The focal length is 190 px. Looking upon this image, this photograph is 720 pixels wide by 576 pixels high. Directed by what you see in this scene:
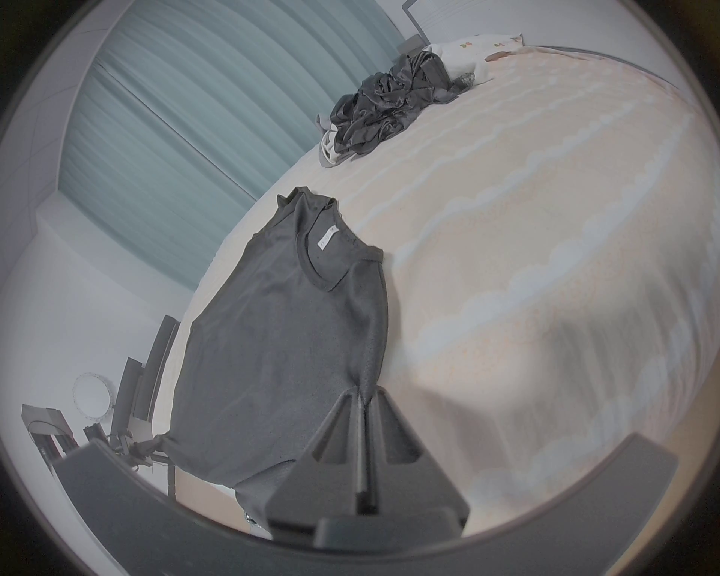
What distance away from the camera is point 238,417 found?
0.532 ft

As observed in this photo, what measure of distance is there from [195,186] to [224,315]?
1755 mm

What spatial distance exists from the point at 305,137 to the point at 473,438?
1.716 m

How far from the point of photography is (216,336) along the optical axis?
30.4 centimetres

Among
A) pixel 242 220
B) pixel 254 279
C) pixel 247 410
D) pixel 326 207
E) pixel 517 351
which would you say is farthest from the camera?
pixel 242 220

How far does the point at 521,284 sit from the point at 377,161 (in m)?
0.291

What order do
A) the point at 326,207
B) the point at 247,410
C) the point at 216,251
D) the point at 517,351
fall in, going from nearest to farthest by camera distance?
the point at 517,351
the point at 247,410
the point at 326,207
the point at 216,251

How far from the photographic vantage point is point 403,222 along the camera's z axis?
165mm

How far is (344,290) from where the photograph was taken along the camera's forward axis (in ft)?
0.524

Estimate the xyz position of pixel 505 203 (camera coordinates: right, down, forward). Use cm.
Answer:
(10.3, -6.0, 11.1)

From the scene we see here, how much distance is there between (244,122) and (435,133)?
1587 millimetres

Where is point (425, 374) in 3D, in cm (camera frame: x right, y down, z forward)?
(3.4, 4.5, 9.3)

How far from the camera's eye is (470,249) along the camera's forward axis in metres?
0.113

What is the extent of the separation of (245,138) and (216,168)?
34.7 cm

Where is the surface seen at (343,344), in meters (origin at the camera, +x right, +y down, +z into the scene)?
(-0.012, 0.040, 0.135)

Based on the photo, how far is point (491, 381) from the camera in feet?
0.239

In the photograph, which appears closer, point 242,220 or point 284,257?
point 284,257

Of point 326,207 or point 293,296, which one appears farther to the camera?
point 326,207

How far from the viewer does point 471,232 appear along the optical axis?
11.9 centimetres

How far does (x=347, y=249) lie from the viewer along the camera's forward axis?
0.193 m

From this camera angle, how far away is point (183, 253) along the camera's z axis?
1685 mm

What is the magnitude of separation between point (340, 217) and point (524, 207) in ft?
0.639

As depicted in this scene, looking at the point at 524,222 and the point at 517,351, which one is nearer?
the point at 517,351
